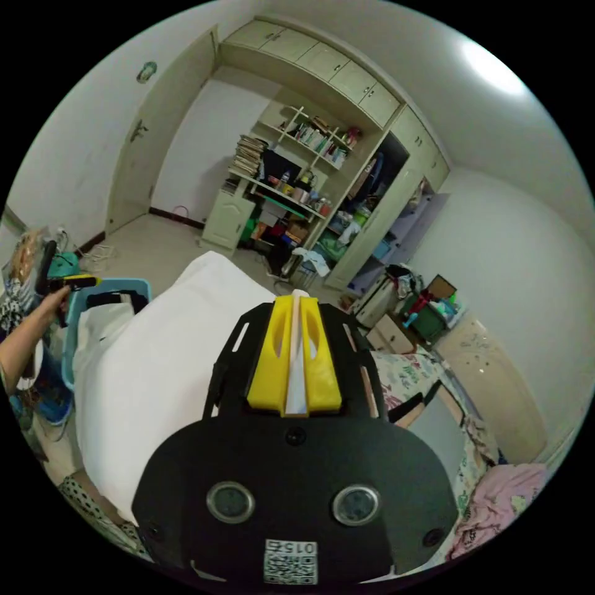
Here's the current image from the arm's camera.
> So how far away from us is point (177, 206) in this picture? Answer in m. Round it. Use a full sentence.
Point (177, 206) appears at a camera distance of 2.80 metres.
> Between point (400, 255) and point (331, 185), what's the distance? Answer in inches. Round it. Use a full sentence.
The real-world distance between point (400, 255) and point (331, 185) is approximately 98 inches.
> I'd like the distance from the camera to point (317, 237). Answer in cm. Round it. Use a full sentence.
From where the picture was taken, point (317, 237) is about 344 centimetres away.
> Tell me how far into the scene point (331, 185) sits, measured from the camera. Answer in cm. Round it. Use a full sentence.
In this image, the depth of point (331, 185) is roughly 338 centimetres.
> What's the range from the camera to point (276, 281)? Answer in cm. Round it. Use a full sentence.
Point (276, 281) sits 338 centimetres from the camera.
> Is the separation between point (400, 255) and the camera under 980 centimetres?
Yes
